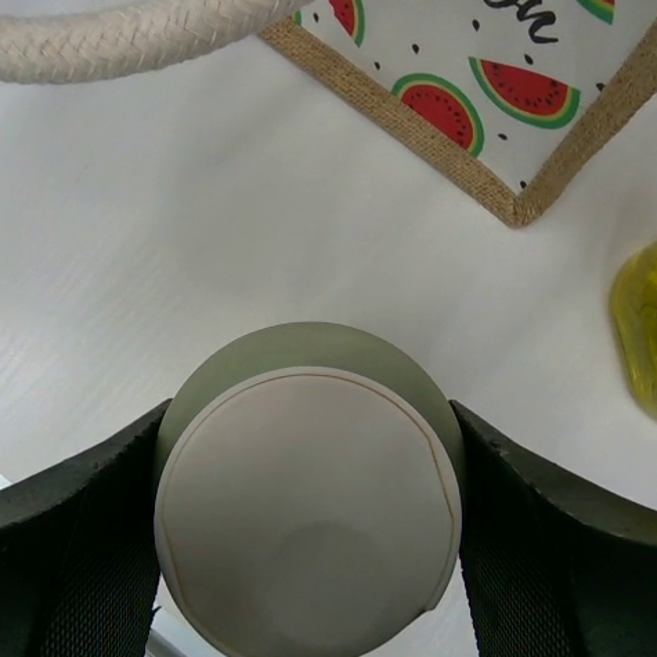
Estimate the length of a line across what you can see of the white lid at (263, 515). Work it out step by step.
True size ≈ 4.3 cm
Edges: (155, 515), (459, 515)
Apparent size = 459 − 155 = 304 px
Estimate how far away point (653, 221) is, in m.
0.25
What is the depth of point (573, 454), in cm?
23.7
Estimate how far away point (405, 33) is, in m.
0.21
